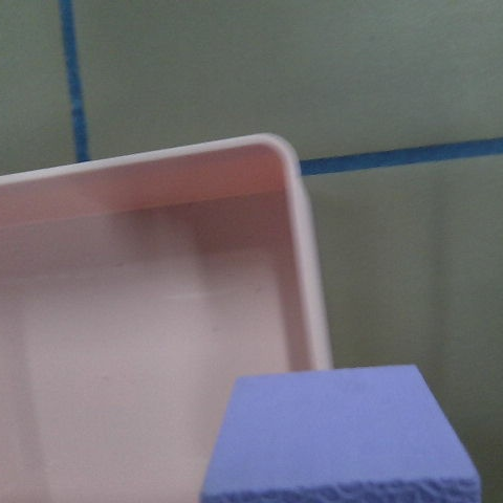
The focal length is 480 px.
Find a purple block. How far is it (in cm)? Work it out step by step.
Location: (348, 434)
Edge pixels: (219, 434), (455, 434)
Apparent span = 455 - 219 = 236 px
Real span ≈ 4.8 cm
Depth = focal length × real span / apparent span = 480 × 4.8 / 236 = 9.8 cm
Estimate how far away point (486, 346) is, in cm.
29.2
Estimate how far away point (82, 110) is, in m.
0.334
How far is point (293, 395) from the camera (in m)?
0.114
